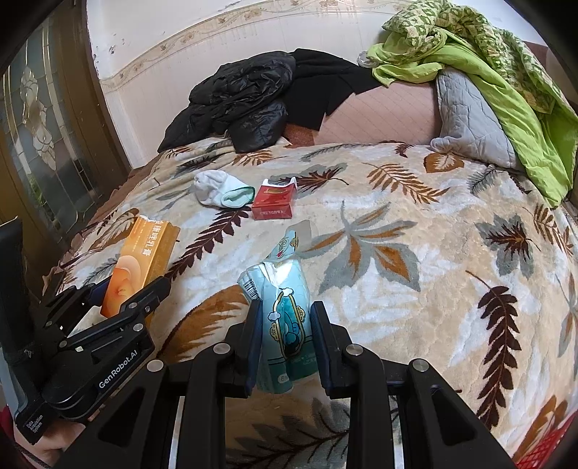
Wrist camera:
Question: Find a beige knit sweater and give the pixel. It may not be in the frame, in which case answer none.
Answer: none

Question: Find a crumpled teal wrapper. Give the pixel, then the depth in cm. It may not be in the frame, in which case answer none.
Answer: (284, 299), 10.6 cm

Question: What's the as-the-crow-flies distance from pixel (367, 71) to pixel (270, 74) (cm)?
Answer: roughly 29.7 cm

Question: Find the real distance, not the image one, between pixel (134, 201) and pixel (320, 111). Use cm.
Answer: roughly 54.5 cm

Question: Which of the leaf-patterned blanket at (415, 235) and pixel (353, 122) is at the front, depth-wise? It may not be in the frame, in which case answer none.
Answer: the leaf-patterned blanket at (415, 235)

